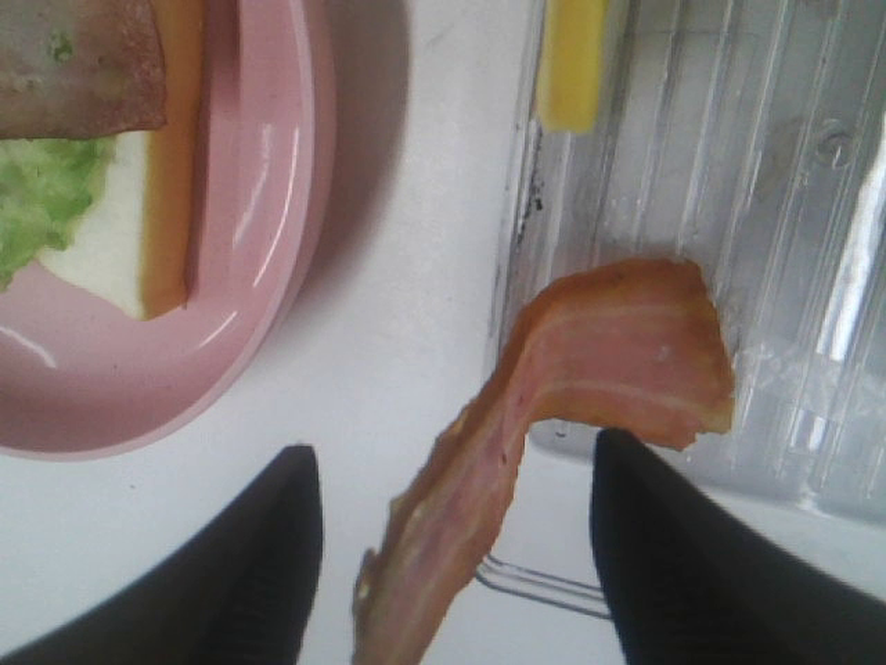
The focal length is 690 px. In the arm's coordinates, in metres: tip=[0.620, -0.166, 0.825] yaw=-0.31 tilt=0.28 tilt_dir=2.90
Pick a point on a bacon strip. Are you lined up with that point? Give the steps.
Bacon strip: at (609, 374)
Going straight down, the gripper lands at: (444, 487)
Offset right in the picture: about 0.026 m
Offset up in the picture: about -0.005 m (as if seen from straight overhead; perspective puts the point's pixel above the landing spot)
Picture right, in the arm's axes = (cos(yaw), sin(yaw)) = (cos(-0.31), sin(-0.31)) = (0.952, -0.305)
Picture up, in the arm's axes = (-sin(yaw), cos(yaw)) = (0.305, 0.952)
Move = offset right * picture right + offset up * picture up = 0.026 * (0.952, -0.305) + (-0.005) * (0.305, 0.952) = (0.023, -0.013) m
Goal = tip + move = (0.620, -0.166) + (0.023, -0.013) = (0.643, -0.179) m
Length of the move = sqrt(0.023^2 + (-0.013)^2) = 0.026 m
Lined up (within 0.02 m)? 0.026 >= 0.02, so no
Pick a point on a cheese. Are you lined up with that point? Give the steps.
Cheese: at (572, 61)
Going straight down, the gripper lands at: (444, 487)
Offset right in the picture: about 0.016 m
Offset up in the picture: about 0.070 m
Picture right, in the arm's axes = (cos(yaw), sin(yaw)) = (cos(-0.31), sin(-0.31)) = (0.952, -0.305)
Picture up, in the arm's axes = (-sin(yaw), cos(yaw)) = (0.305, 0.952)
Move = offset right * picture right + offset up * picture up = 0.016 * (0.952, -0.305) + 0.070 * (0.305, 0.952) = (0.037, 0.062) m
Goal = tip + move = (0.620, -0.166) + (0.037, 0.062) = (0.657, -0.104) m
Length of the move = sqrt(0.037^2 + 0.062^2) = 0.072 m
Lined up (within 0.02 m)? 0.072 >= 0.02, so no
